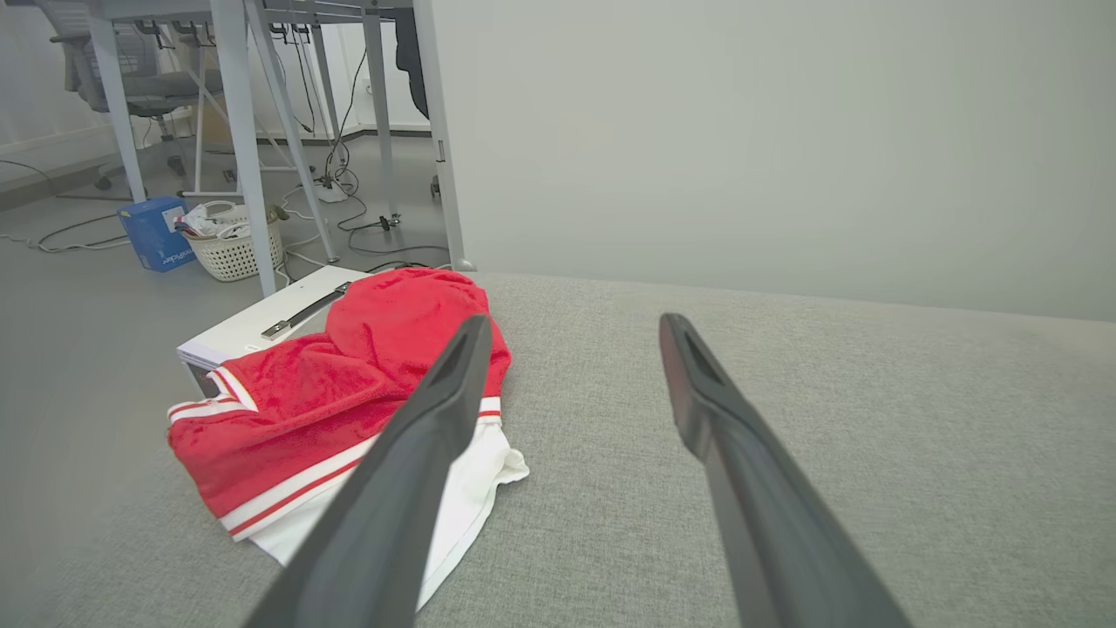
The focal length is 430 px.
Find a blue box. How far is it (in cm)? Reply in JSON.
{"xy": [164, 251], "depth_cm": 126.7}
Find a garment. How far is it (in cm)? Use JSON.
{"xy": [273, 441], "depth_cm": 22.8}
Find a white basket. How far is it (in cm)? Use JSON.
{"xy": [227, 258], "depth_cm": 119.5}
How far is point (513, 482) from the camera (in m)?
0.254
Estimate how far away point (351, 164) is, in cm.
229.4
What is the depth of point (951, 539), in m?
0.216
